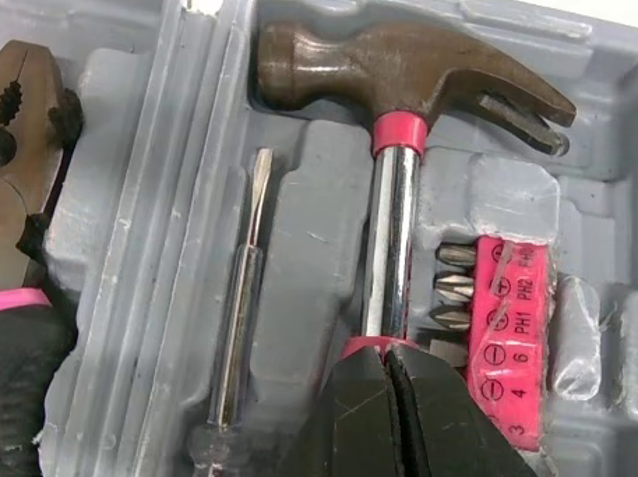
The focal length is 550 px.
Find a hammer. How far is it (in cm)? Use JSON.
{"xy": [404, 71], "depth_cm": 13.0}
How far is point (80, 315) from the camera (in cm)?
11.4
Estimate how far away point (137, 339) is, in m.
0.11
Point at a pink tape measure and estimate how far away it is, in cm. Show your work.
Location: (508, 315)
Edges: (470, 340), (544, 345)
Span in pixels = √((544 − 470)² + (345 − 340)²) = 74 px
Physical span ≈ 1.6 cm
Depth = focal length × physical span ÷ span in pixels = 550 × 1.6 ÷ 74 = 11.9 cm
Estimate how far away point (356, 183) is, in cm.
12.6
